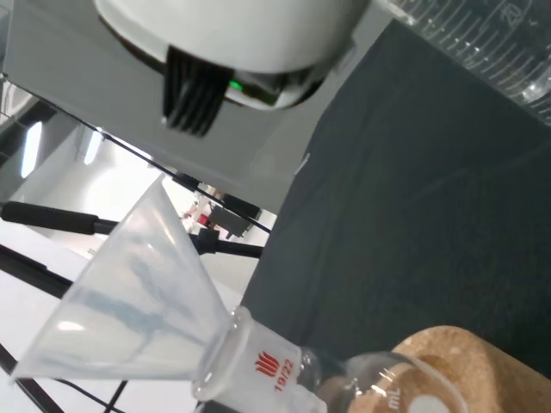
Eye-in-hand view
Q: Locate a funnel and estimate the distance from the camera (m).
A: [130, 301], 0.122 m
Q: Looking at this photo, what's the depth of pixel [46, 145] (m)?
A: 5.723
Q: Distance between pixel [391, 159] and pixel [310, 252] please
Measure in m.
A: 0.121
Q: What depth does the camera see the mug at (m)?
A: Not found
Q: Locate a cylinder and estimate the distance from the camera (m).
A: [494, 39], 0.134 m
